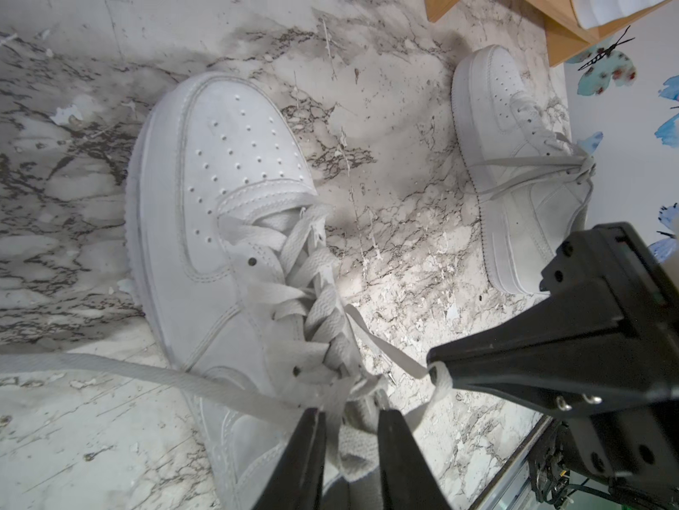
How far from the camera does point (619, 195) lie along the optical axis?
1.892 feet

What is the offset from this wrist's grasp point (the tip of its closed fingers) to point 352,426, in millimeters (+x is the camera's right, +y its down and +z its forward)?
(1, 8, 12)

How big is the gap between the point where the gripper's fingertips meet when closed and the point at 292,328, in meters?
0.04

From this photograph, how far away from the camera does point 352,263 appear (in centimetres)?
24.9

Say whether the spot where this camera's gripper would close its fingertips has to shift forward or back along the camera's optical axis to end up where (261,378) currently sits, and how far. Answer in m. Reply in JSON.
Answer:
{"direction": "forward", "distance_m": 0.028}

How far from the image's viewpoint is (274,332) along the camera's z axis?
12.6 cm

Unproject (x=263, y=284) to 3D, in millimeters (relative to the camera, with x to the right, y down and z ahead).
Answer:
(-33, 12, 126)

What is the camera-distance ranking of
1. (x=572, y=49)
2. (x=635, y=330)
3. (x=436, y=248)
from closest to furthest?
1. (x=635, y=330)
2. (x=436, y=248)
3. (x=572, y=49)

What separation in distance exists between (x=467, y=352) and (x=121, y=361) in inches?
7.07

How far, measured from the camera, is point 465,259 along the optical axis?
34.3cm

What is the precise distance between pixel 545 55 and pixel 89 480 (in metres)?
0.78

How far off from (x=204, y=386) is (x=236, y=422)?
0.02 metres

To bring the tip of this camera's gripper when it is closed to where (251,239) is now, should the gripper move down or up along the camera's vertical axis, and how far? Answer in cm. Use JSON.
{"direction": "up", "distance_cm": 5.9}

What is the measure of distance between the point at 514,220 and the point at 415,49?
0.683ft

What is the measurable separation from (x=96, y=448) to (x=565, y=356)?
22.7 cm

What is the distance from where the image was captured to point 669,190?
0.52 m

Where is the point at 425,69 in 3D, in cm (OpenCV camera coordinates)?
(9.7, -19.4, 32.0)

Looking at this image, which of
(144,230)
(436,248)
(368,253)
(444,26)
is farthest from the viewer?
(444,26)

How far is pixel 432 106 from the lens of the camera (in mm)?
323

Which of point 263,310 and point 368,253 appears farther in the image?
point 368,253

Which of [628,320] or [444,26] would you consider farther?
[444,26]

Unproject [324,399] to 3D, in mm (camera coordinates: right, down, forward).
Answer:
(-6, 52, 110)

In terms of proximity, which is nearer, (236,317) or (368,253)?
(236,317)

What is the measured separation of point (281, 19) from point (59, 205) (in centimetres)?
19.2

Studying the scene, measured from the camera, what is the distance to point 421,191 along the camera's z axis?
11.97 inches

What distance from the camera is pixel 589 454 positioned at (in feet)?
0.43

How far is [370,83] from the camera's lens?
272 mm
